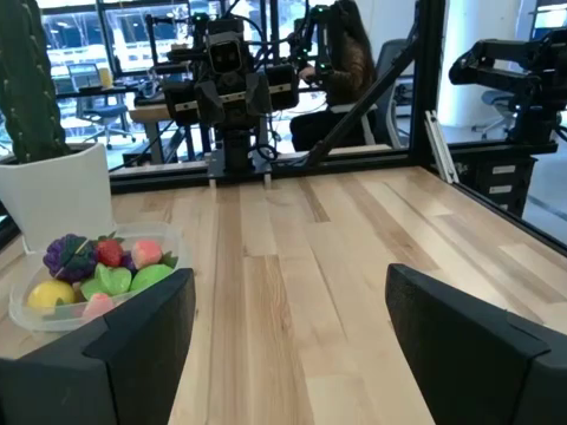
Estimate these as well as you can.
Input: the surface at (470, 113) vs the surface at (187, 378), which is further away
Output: the surface at (470, 113)
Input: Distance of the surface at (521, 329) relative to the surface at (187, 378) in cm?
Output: 29.0 centimetres
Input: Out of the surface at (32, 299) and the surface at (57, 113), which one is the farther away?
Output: the surface at (57, 113)
